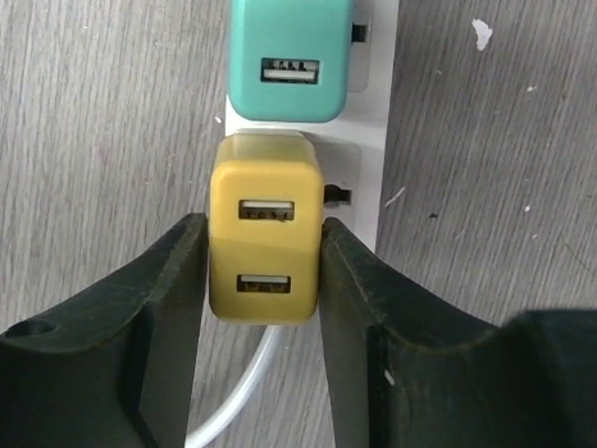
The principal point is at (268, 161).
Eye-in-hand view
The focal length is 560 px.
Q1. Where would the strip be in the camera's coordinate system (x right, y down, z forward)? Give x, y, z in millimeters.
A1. [31, -17, 164]

